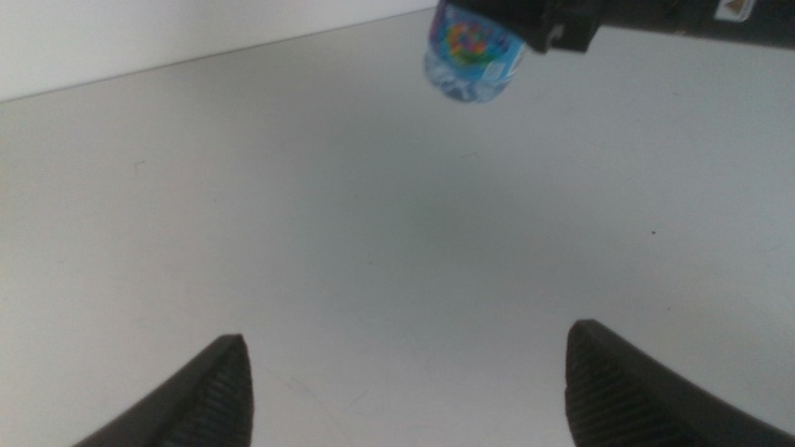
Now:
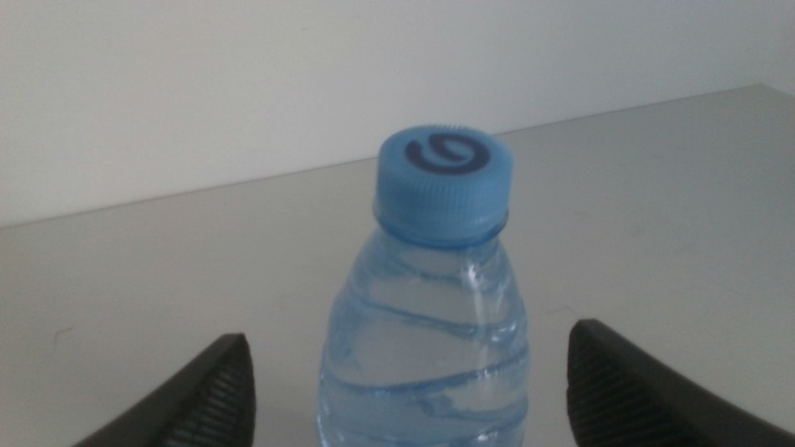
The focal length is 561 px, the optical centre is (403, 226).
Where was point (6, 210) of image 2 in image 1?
[67, 78]
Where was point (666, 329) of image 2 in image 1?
[537, 168]
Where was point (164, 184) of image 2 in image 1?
[180, 53]
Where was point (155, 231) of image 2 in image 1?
[181, 94]
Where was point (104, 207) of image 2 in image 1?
[137, 73]
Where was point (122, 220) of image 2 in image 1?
[154, 84]
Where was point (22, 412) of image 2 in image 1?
[124, 220]
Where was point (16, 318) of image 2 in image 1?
[100, 160]
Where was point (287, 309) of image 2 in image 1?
[283, 154]
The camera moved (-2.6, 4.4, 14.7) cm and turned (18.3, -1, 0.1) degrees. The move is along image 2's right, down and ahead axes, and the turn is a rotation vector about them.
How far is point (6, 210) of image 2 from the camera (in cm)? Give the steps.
Match in image 1: (67, 78)
Lens distortion: small
With the camera's turn undone = (67, 78) rotated by (-18.3, 1, -0.1) degrees = (90, 262)
Parallax in x = 90 - 6 = 84 px
Pixels from centre = 90 - 403 = -313 px
Depth = (focal length × move right - pixels from centre × move ahead) / parallax = (561 × (-2.6) - (-313) × 14.7) / 84 = (-1458.6 - (-4601.1)) / 84 = 3142.5 / 84 = 37.4 cm
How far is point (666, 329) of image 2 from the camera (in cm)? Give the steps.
Match in image 1: (537, 168)
Lens distortion: small
With the camera's turn undone = (537, 168) rotated by (-18.3, 1, -0.1) degrees = (550, 349)
Parallax in x = 550 - 666 = -116 px
Pixels from centre = 550 - 403 = 147 px
Depth = (focal length × move right - pixels from centre × move ahead) / parallax = (561 × (-2.6) - 147 × 14.7) / (-116) = (-1458.6 - 2160.9) / (-116) = -3619.5 / (-116) = 31.2 cm
